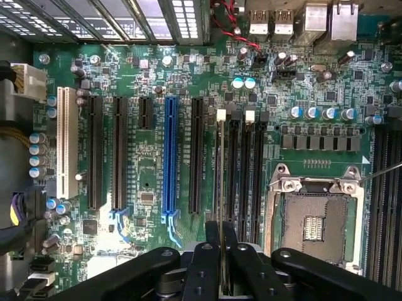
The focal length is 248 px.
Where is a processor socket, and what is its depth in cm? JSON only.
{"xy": [313, 218], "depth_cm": 19.6}
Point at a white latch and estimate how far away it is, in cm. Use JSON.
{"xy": [221, 115], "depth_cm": 17.9}
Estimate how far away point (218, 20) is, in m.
0.180
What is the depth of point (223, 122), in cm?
19.0
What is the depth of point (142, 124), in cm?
18.8
